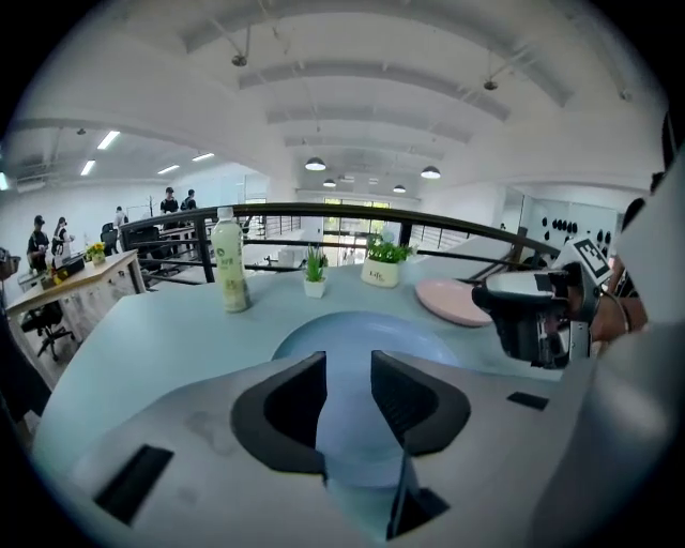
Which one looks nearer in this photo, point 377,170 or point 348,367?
point 348,367

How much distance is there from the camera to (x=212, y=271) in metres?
1.058

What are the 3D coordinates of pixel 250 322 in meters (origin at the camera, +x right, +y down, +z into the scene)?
(-0.192, 0.099, 0.295)

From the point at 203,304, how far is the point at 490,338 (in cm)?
68.4

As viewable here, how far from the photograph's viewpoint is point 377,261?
19.59 inches

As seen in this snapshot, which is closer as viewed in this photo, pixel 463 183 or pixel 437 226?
pixel 437 226

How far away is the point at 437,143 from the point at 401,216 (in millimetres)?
4990

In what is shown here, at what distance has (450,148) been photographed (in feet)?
11.927

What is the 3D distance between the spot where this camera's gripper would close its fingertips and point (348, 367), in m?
0.132

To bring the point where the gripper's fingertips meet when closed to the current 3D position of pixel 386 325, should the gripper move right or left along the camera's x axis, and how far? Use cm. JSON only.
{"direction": "right", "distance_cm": 6.7}

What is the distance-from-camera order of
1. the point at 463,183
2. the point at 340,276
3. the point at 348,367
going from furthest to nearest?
the point at 463,183, the point at 340,276, the point at 348,367

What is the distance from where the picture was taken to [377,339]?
0.267 metres

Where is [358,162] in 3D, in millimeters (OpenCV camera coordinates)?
(443, -4043, 5190)

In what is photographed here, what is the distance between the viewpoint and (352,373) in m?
0.206

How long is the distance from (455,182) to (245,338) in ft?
19.504

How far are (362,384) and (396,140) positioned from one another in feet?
18.699

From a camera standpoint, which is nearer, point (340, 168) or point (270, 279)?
point (270, 279)

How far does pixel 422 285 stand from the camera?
0.472 meters

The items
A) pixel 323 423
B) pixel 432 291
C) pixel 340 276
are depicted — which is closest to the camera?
pixel 323 423

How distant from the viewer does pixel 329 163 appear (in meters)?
5.330

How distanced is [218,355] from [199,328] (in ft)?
0.335

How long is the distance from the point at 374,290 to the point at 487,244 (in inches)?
119.25

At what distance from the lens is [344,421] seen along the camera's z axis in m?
0.143

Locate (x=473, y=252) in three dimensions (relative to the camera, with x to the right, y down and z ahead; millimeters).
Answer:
(2225, -379, 2392)

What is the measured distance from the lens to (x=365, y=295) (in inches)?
17.52

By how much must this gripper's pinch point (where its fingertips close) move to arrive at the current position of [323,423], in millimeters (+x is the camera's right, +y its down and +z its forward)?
(-32, 109, 29)

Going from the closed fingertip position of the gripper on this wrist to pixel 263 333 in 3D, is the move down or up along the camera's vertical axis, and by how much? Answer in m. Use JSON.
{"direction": "down", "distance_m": 0.058}
